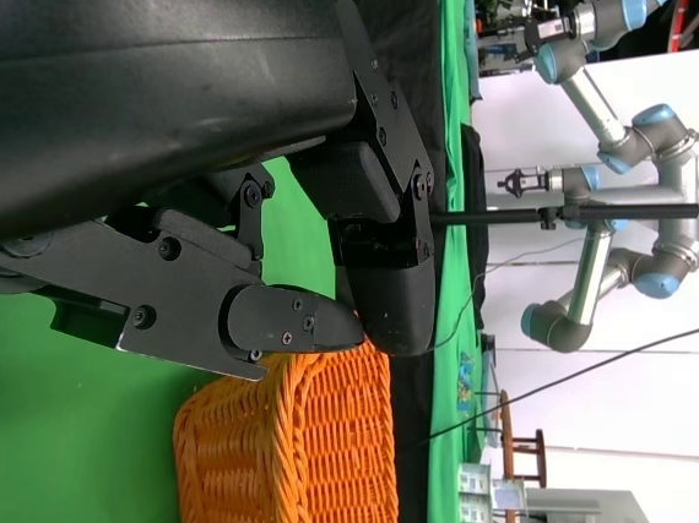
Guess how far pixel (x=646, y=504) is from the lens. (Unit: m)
Approximately 1.98 m.
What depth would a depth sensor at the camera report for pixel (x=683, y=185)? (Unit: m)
Approximately 1.58 m.
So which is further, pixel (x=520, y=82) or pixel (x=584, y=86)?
Pixel (x=520, y=82).
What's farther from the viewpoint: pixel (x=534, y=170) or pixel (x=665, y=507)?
Pixel (x=665, y=507).
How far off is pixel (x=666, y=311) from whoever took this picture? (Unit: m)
Approximately 1.92 m.
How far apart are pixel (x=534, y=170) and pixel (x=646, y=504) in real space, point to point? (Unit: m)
Approximately 1.55 m.
